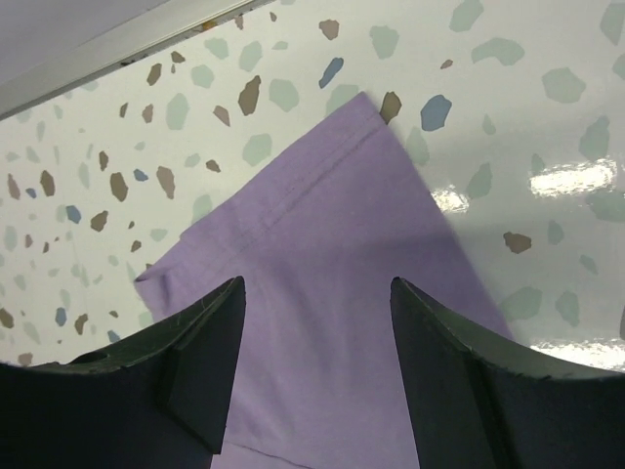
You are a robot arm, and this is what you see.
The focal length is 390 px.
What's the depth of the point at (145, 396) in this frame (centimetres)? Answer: 6.5 cm.
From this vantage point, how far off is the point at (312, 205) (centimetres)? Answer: 19.6 cm.
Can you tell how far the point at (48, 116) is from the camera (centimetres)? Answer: 26.2 cm.
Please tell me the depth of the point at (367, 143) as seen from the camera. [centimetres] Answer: 18.1 cm.
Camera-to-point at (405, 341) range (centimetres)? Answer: 12.4 cm.
